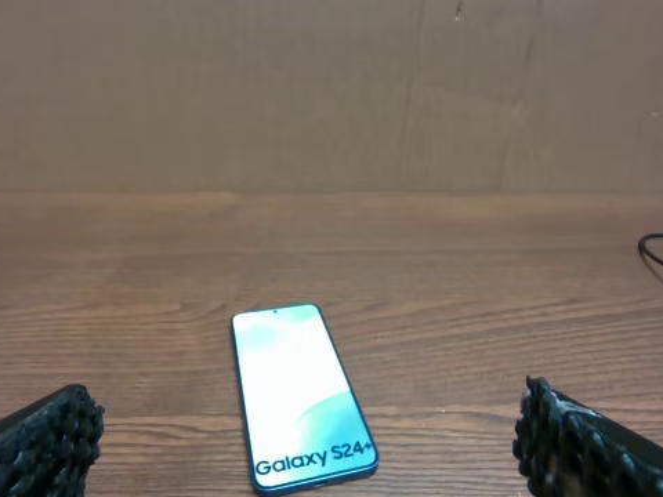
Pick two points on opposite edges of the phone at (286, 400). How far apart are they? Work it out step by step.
True size ~ 7.4 cm
Edge pixels: (243, 406), (352, 391)
Size in the image = sqrt((352 - 243)**2 + (406 - 391)**2) = 110 px
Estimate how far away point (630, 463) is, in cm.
6.4
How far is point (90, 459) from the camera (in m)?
0.096
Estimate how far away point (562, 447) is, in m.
0.081
